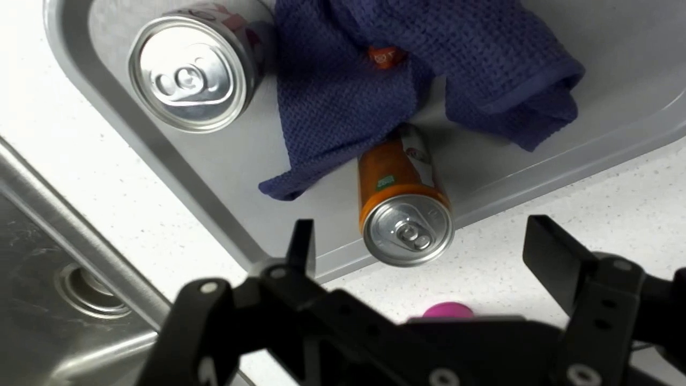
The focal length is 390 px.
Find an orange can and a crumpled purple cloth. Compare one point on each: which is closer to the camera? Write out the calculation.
Orange can: at (397, 171), depth ≈ 23.5 cm
Crumpled purple cloth: at (343, 96), depth ≈ 28.7 cm
Compare the depths: 23.5 < 28.7
Answer: orange can
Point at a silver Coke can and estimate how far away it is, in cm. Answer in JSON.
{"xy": [187, 75], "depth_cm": 18.1}
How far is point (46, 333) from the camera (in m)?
0.638
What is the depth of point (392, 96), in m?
0.281
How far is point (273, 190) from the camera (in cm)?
27.4
